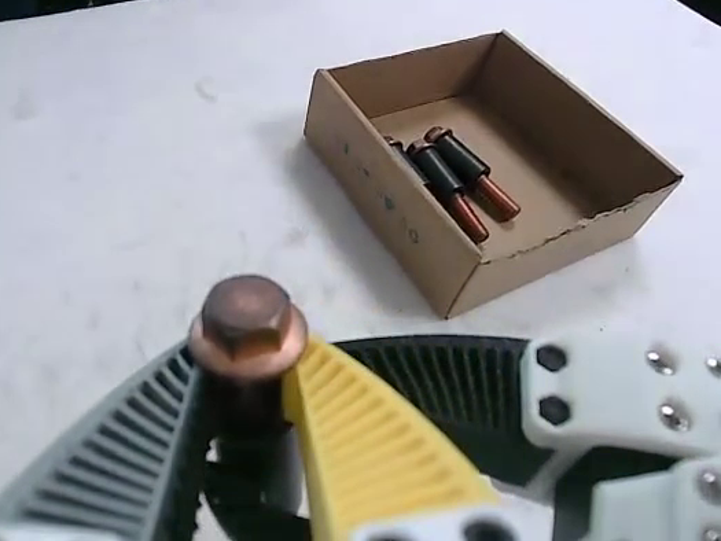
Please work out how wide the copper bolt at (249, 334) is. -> 1.9 cm.
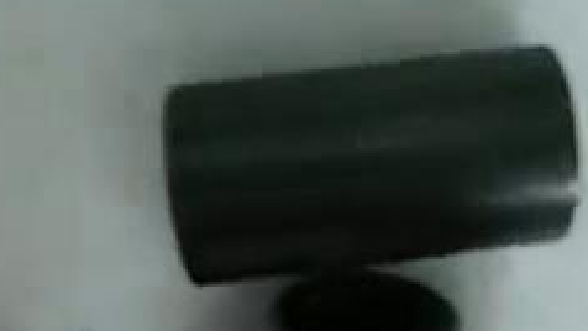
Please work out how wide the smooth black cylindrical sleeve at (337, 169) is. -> 1.8 cm.
